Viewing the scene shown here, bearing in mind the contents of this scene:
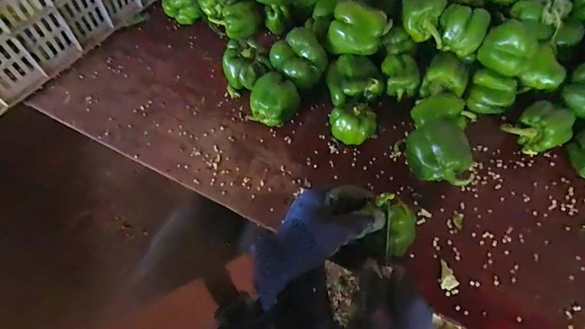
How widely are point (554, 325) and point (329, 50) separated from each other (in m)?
0.458

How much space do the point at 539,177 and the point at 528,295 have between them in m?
0.171

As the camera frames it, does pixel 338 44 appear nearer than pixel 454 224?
No

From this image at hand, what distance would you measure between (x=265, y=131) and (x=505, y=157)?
0.360m

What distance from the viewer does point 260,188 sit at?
1.603 feet

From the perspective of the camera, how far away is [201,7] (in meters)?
0.657

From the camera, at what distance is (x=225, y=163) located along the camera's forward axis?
513 millimetres

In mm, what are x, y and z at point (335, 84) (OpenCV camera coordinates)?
(68, -126, 532)

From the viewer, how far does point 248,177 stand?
500 millimetres

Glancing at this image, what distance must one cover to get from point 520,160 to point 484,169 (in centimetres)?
5.7

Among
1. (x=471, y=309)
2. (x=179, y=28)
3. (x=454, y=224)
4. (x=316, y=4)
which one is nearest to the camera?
(x=471, y=309)

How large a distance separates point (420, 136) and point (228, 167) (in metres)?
0.277

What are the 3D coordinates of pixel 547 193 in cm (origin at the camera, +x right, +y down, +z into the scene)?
(34.8, 3.9, 46.1)

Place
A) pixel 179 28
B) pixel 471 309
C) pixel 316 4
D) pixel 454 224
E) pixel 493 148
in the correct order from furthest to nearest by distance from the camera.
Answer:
pixel 179 28 → pixel 316 4 → pixel 493 148 → pixel 454 224 → pixel 471 309

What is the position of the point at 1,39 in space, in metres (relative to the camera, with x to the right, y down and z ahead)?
(-0.466, -0.200, 0.542)

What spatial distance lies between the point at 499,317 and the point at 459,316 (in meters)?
0.043

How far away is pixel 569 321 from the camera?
0.381m

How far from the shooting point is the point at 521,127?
18.77 inches

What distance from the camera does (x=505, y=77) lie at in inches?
19.75

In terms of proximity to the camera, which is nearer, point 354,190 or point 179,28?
point 354,190

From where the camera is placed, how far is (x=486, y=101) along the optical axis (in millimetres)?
514

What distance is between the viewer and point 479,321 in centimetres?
38.3

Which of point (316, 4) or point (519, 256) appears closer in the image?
point (519, 256)
